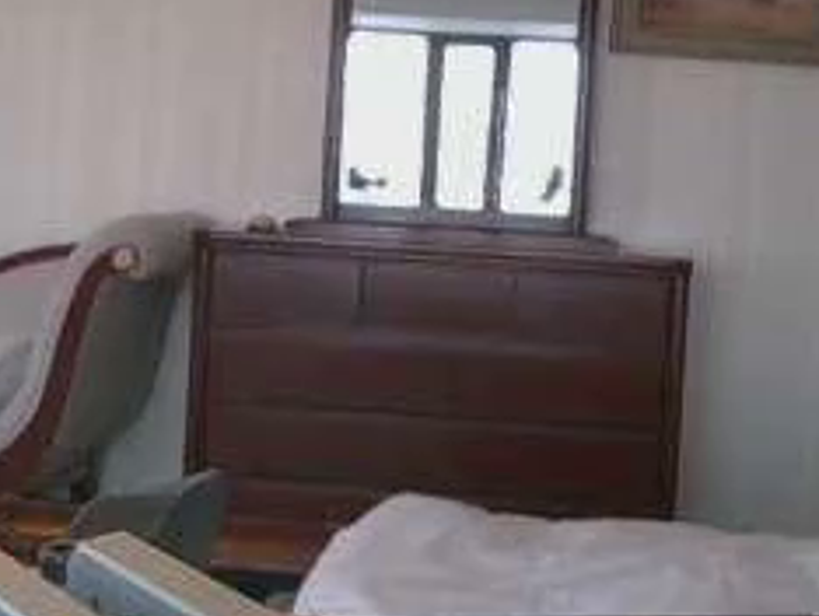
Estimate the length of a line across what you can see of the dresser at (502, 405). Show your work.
True size ≈ 112.7 cm
Edge pixels: (193, 391), (679, 413)
Size in pixels = √((679 - 193)² + (413 - 391)²) = 486 px
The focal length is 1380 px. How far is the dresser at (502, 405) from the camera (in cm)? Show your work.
Distance = focal length × true size / size in pixels = 1380 × 112.7 / 486 = 320.0 cm
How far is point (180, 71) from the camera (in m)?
3.685
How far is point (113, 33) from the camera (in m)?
3.692
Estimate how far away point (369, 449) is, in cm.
319.3
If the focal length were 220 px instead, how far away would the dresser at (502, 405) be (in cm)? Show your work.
Distance = focal length × true size / size in pixels = 220 × 112.7 / 486 = 51.0 cm
